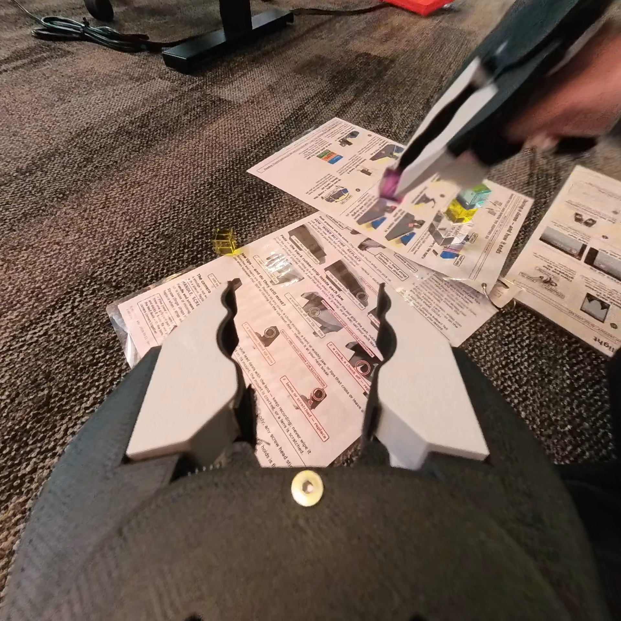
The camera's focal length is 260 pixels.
From the camera, how far is the loose yellow cube located at (224, 242), in m? roughly 0.347 metres
Which is the more faraway one, the spot at pixel (237, 160) or the magenta cube located at (389, 183)? the spot at pixel (237, 160)
Estimate depth: the teal cube located at (475, 196). In m, please. roughly 0.450 metres
Depth of the spot at pixel (250, 307) from the viewer, in m? roughly 0.322 metres
delta depth the spot at pixel (403, 13) vs the spot at pixel (479, 140), in m? roughly 0.904 metres
What's the depth of the spot at pixel (86, 62) in this frame, in m? roughly 0.666 metres
